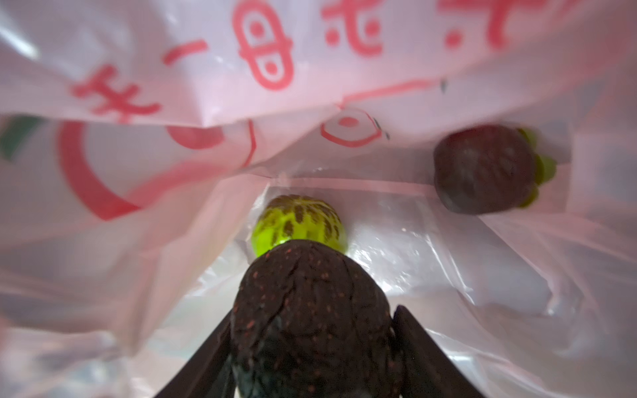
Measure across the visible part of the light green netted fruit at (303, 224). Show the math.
True span ≈ 6.8 cm
Opposite edges: (254, 226), (341, 223)
Span in pixels = √((341 − 254)² + (226 − 223)²) = 87 px
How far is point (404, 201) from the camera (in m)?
0.198
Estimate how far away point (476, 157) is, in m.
0.142
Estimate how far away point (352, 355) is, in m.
0.062
